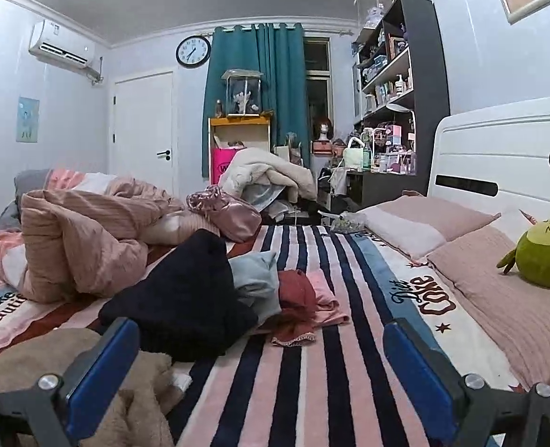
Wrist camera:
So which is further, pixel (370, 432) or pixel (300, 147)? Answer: Pixel (300, 147).
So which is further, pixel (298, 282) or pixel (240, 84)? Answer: Pixel (240, 84).
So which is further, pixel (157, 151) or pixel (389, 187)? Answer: Pixel (157, 151).
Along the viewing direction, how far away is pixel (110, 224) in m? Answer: 0.72 meters.
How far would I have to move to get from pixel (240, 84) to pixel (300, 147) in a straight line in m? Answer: 0.92 meters.
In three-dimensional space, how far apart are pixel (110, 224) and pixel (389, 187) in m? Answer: 1.41 meters.
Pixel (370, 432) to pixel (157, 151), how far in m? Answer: 3.38 meters.
